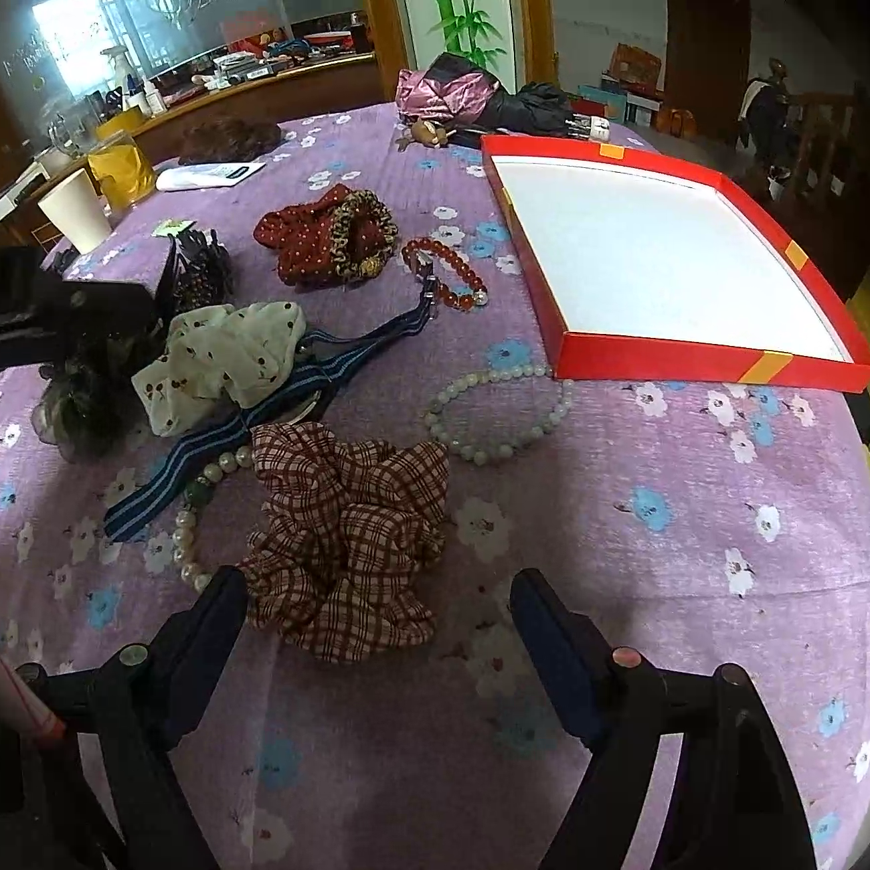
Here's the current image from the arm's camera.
Imagine a barrier running down the left edge of the frame. Which would be nearer to it sideways, the paper cup or the plaid scrunchie at <349, 529>?
The paper cup.
From the camera's spot, on which side of the paper cup should I tell someone to look for the plaid scrunchie at <349, 529>, left or right?
Right.
If objects in the photo were listed from top to bottom, which of the cream scrunchie at <225, 362> or the plaid scrunchie at <349, 529> would come earlier?
The cream scrunchie.
